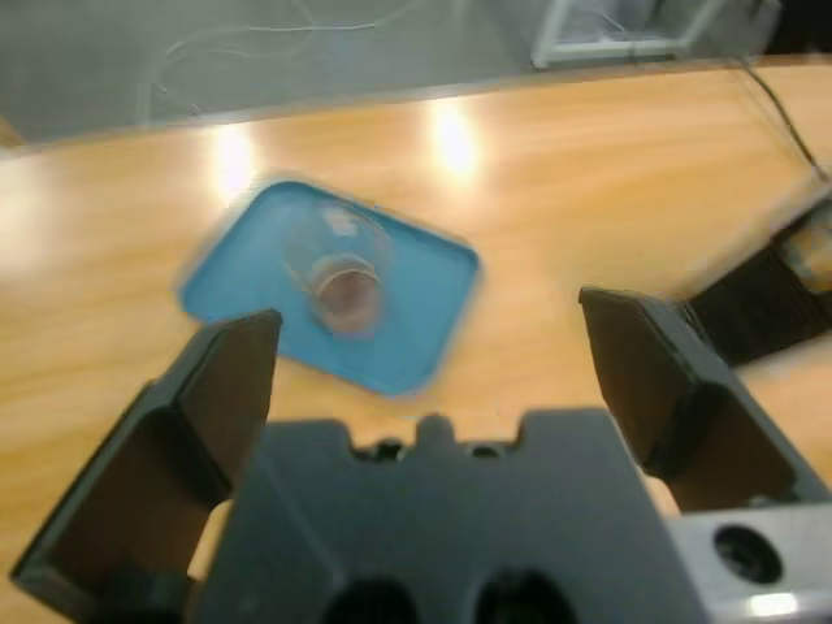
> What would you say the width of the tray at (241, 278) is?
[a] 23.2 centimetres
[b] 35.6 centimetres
[a] 23.2 centimetres
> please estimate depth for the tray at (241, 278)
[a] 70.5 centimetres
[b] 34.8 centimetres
[b] 34.8 centimetres
